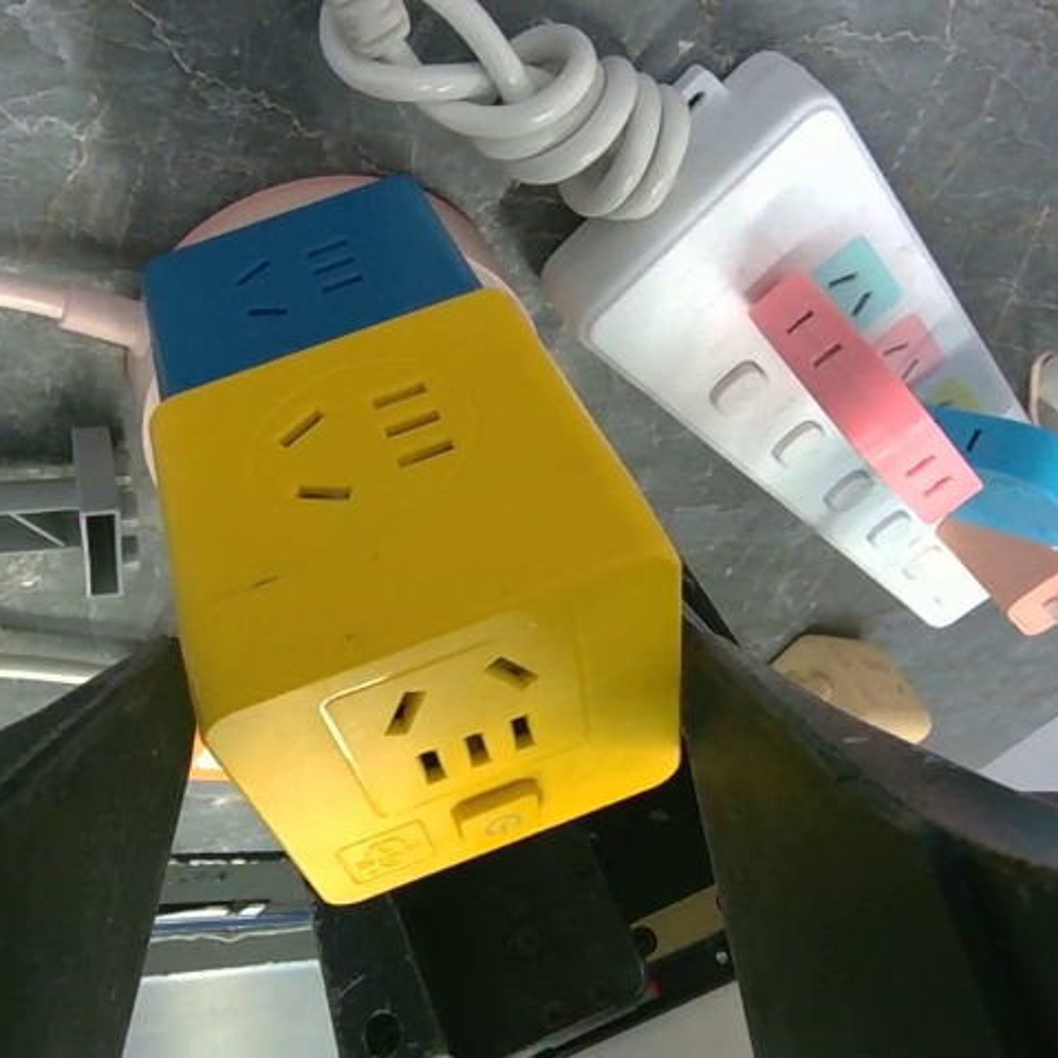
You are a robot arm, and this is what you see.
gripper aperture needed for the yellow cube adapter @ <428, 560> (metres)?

0.059 m.

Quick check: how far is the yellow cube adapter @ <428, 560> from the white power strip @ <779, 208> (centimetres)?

15.8 cm.

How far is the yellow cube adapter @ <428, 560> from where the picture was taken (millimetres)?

117 mm.

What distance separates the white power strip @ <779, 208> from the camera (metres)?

0.226 m.

